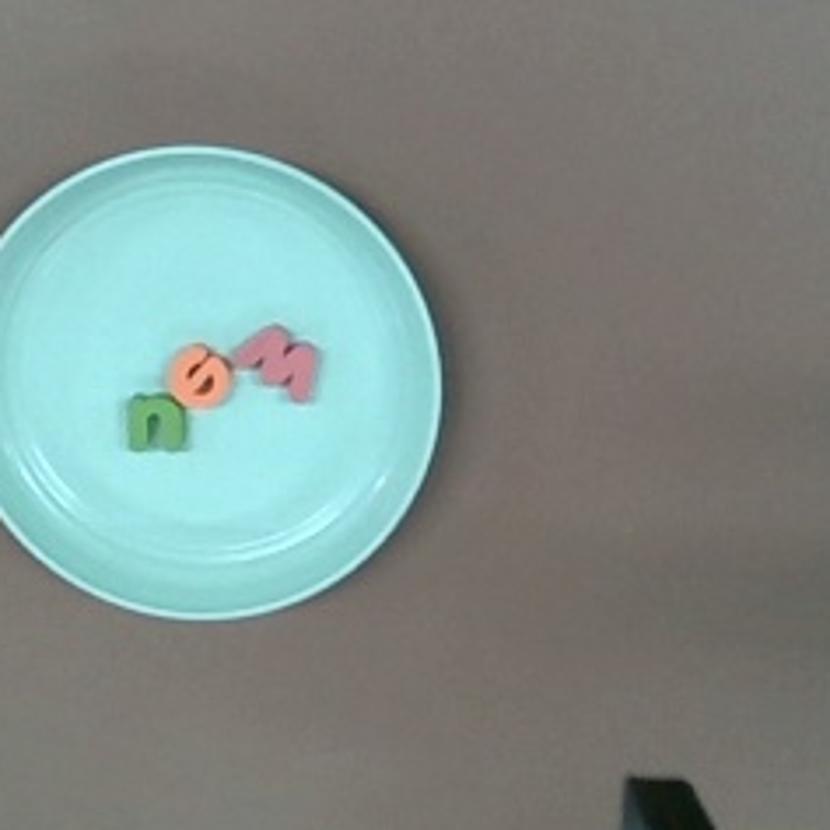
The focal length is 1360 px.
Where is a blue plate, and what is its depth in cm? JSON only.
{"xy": [180, 246], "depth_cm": 55.7}
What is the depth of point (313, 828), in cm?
61.9
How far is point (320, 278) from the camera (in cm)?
55.7
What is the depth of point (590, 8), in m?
0.540
